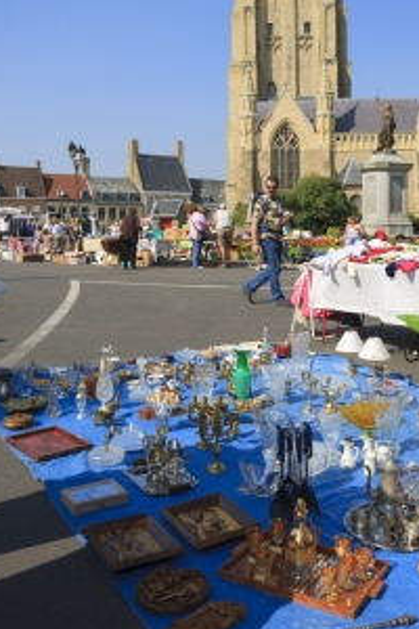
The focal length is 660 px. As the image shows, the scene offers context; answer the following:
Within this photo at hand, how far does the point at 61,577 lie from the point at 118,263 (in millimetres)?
21605

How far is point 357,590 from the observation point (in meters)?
3.04

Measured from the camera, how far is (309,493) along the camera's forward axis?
3.73 m

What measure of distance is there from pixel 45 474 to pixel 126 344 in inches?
173

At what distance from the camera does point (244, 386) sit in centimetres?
597

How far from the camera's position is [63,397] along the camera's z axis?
20.8ft

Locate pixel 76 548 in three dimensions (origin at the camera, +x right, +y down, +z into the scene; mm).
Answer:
(-701, 1245, 3778)

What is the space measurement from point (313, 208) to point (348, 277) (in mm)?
42261

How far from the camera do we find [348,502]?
4105 mm

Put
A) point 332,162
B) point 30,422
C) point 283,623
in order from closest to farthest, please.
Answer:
point 283,623 → point 30,422 → point 332,162

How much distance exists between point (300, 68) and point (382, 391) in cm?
6223

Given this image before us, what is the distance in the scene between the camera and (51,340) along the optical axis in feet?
31.3

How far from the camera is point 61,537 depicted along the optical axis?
3.90m

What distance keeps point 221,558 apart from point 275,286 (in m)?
8.99

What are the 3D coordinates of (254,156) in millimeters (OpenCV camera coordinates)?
(4141, -14413, 58877)

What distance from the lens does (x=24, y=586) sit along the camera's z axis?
345cm

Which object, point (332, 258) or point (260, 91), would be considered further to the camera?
point (260, 91)

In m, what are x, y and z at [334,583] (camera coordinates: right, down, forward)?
(0.57, 1.21, 3.07)

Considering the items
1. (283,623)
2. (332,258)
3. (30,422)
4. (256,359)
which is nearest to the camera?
(283,623)

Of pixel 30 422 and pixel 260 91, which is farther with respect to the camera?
pixel 260 91

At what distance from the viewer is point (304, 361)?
6.60 m

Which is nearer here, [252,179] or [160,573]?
[160,573]

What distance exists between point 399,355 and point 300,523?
17.5ft
